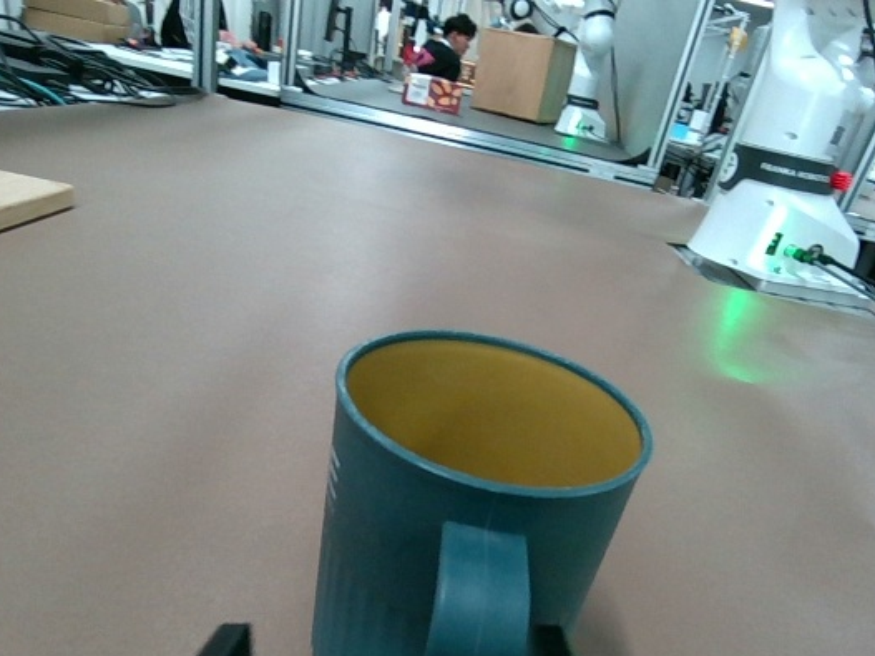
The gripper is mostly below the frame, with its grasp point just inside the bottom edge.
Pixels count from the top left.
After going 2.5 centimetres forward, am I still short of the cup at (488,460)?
yep
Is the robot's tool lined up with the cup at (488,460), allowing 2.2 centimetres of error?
nope
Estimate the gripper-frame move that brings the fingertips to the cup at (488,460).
2.8 centimetres right, 4.1 centimetres up, 4.2 centimetres forward
